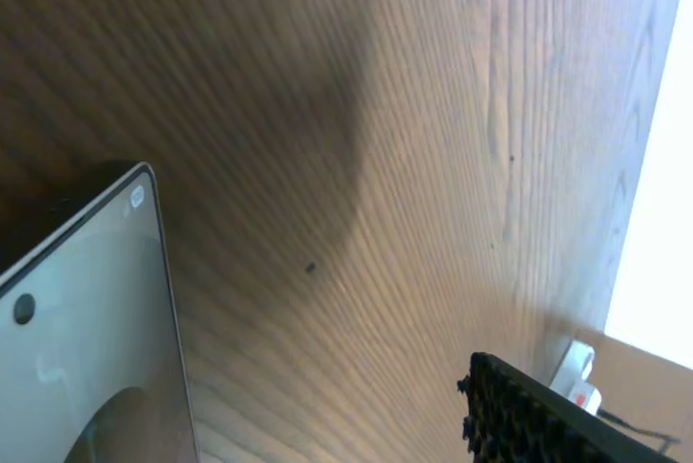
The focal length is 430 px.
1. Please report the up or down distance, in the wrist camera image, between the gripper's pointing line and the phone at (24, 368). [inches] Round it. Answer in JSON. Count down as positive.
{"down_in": -1}
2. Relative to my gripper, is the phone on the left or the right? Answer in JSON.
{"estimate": "left"}
